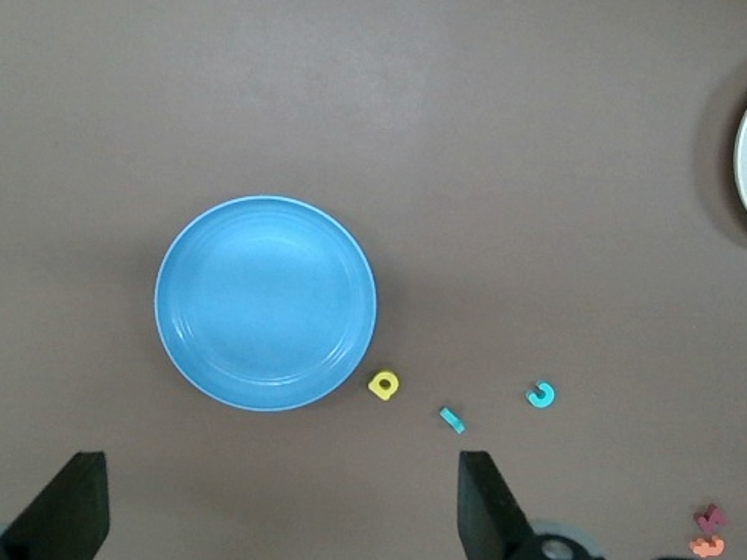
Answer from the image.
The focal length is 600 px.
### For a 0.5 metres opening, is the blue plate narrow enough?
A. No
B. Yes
B

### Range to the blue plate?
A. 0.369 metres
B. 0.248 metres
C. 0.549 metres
C

